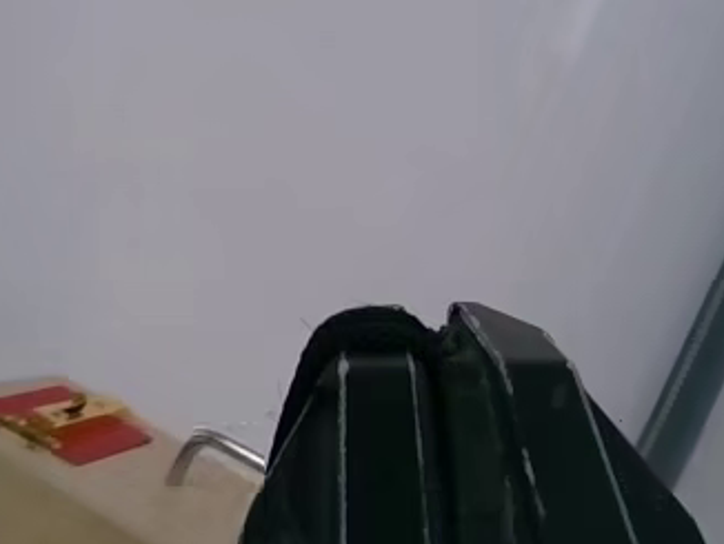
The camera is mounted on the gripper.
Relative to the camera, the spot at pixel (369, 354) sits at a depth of 82 mm.
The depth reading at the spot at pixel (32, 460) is 335 mm.
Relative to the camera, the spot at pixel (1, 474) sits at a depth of 330 mm.
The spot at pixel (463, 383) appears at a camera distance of 76 mm.
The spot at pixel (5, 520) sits 326 mm from the camera.
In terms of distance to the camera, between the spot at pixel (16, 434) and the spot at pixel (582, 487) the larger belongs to the spot at pixel (16, 434).
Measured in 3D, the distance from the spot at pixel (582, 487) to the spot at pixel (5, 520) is 311 mm.
